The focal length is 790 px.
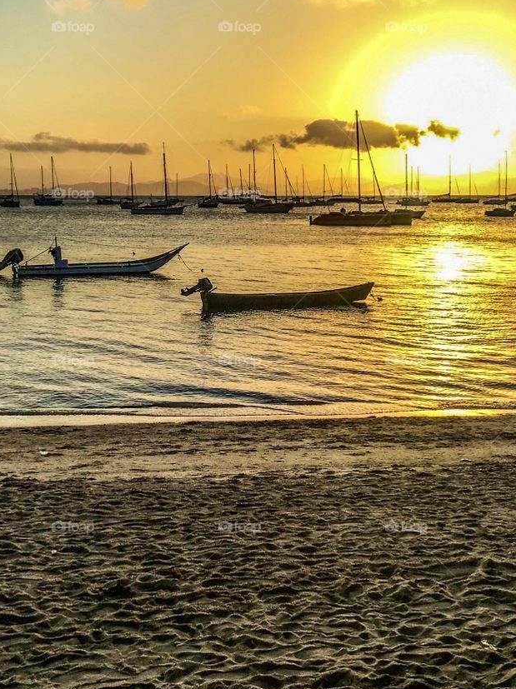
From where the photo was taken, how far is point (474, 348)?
26.4 meters

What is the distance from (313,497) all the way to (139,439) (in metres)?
4.89

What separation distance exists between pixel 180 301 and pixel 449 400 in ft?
71.5

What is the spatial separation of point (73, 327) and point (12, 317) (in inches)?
166

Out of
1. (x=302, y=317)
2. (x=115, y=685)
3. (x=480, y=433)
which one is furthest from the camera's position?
(x=302, y=317)

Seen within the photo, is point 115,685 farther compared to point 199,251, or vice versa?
point 199,251

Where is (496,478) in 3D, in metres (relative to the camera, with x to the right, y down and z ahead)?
(3.10, 1.74, 10.53)

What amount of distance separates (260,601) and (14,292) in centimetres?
3924

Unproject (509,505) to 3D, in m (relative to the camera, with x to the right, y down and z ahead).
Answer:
(2.82, 1.80, 9.09)

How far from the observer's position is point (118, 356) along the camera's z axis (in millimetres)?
23932

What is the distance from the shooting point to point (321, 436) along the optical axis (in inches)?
546

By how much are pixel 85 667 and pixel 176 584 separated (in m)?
1.44

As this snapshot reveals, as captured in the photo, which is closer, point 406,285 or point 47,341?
point 47,341

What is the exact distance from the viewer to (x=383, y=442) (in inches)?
520

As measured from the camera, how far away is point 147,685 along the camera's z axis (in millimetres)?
5060

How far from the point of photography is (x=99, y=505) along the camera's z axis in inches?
361

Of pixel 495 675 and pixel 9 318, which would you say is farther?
pixel 9 318

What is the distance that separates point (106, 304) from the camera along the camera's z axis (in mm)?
37693

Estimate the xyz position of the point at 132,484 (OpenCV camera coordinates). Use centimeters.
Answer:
(-163, 180, 1022)

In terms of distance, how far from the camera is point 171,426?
14948mm

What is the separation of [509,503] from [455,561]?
2263 millimetres

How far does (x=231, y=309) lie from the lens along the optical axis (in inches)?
1303

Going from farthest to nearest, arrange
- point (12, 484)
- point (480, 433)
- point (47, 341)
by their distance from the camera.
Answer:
point (47, 341) → point (480, 433) → point (12, 484)
